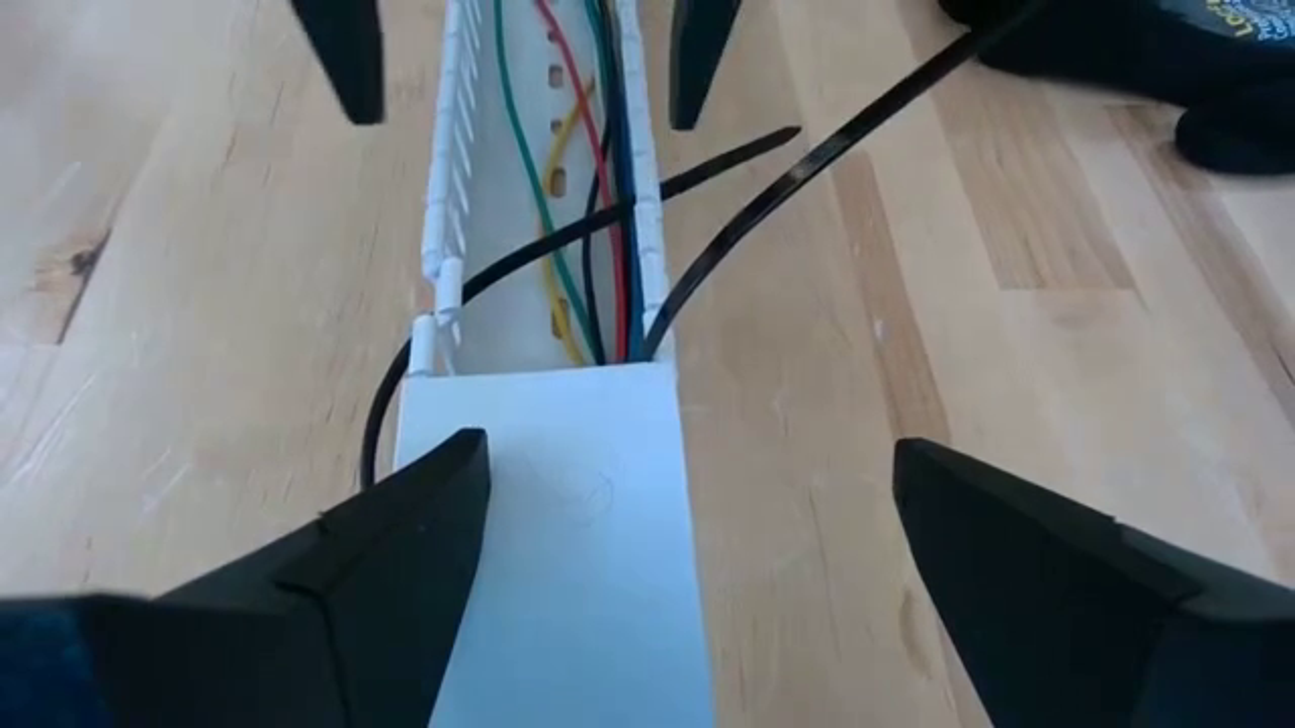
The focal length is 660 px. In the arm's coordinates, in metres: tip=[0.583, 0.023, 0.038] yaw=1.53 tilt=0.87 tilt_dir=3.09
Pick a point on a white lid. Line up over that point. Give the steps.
White lid: pixel (547, 528)
Where the gripper would land: (685, 547)
Error right in the image ≈ -0.024 m
Error up in the image ≈ -0.012 m (measured parallel to the ground, though from here the point appears above the landing spot)
Image right, in the arm's axes = (cos(yaw), sin(yaw)) = (cos(1.53), sin(1.53)) = (0.041, 0.999)
Image up, in the arm's axes = (-sin(yaw), cos(yaw)) = (-0.999, 0.041)
Move = error right * image right + error up * image up = -0.024 * (0.041, 0.999) + (-0.012) * (-0.999, 0.041) = (0.011, -0.024) m
Goal = tip + move = (0.583, 0.023) + (0.011, -0.024) = (0.594, -0.001) m
Length of the move = sqrt(0.011^2 + (-0.024)^2) = 0.026 m
Already lined up (within 0.02 m)? 0.026 >= 0.02, so no
